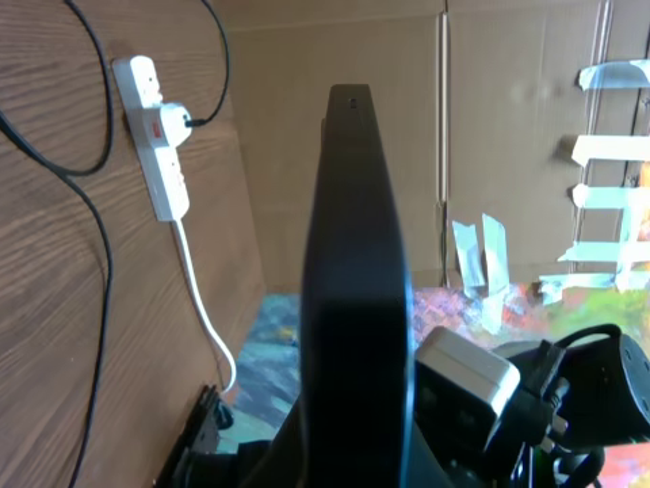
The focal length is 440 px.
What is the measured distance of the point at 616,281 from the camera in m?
1.013

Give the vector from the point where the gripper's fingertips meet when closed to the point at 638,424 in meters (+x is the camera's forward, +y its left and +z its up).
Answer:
(0.115, -0.153, -0.058)

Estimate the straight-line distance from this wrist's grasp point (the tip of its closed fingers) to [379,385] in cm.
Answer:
3.9

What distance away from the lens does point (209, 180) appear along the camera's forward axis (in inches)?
31.10

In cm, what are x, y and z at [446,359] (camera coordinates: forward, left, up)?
(18.3, -5.1, -4.9)

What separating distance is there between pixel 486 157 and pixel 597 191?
0.872 ft

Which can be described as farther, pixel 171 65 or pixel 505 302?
pixel 505 302

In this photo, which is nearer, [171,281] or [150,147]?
[150,147]

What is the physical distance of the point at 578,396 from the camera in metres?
0.228

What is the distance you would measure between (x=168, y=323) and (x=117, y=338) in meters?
0.114

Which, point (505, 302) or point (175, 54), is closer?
point (175, 54)

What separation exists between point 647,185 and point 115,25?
1.043 meters

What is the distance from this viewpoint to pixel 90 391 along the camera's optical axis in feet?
1.507

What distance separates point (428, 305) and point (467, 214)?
253 millimetres

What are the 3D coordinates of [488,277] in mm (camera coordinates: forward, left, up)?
(1034, -394, -80)

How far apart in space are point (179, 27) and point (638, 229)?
1032mm

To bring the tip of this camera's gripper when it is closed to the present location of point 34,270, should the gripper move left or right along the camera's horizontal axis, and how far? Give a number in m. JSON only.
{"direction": "left", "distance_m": 0.258}

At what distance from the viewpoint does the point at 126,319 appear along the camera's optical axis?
0.528 meters

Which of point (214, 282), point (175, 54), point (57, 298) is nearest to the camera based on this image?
point (57, 298)

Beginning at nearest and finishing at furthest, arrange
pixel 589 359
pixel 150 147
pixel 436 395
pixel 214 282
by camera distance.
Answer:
pixel 436 395 < pixel 589 359 < pixel 150 147 < pixel 214 282

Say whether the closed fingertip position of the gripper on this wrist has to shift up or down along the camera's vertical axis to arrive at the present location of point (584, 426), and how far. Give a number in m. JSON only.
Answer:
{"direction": "down", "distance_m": 0.065}

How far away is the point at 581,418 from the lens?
226 mm

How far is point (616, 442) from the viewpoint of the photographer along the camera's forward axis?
219mm

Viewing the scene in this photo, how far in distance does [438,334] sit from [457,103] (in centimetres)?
79.4

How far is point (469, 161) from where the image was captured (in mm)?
925

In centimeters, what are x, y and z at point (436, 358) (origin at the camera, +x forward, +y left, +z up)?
(18.4, -4.8, -4.9)

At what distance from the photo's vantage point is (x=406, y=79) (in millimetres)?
875
